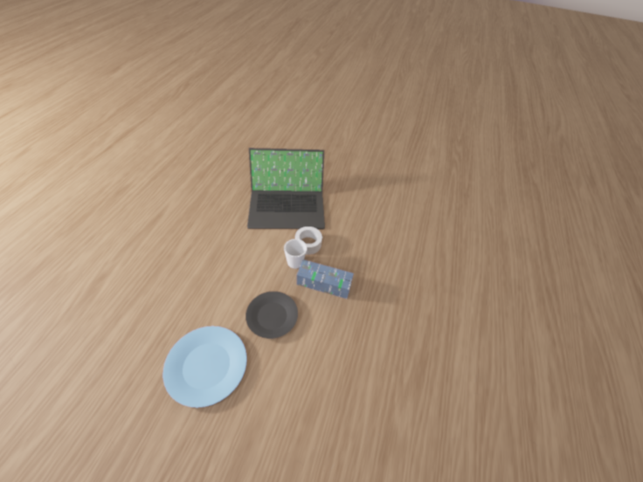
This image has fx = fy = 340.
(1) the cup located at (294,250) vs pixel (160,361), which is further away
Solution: The cup located at (294,250).
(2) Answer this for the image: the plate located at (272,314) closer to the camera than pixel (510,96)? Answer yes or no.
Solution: Yes.
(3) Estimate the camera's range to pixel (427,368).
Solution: 110.4 centimeters.
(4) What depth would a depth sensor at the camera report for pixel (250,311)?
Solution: 117.7 centimeters.
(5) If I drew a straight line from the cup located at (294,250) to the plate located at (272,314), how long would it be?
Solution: 27.0 centimeters.
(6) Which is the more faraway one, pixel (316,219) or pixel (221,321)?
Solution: Pixel (316,219).
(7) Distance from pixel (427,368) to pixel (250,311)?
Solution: 61.7 centimeters.
